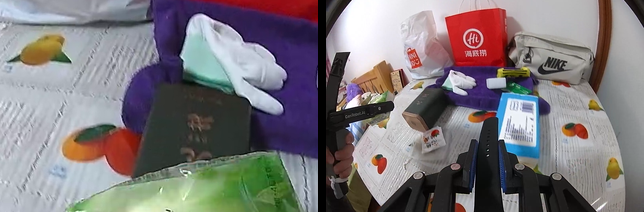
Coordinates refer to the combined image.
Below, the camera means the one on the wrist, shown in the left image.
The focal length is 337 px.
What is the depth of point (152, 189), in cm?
9.8
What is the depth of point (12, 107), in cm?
31.9
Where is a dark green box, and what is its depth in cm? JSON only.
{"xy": [196, 130], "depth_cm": 24.2}
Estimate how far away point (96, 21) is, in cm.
43.4
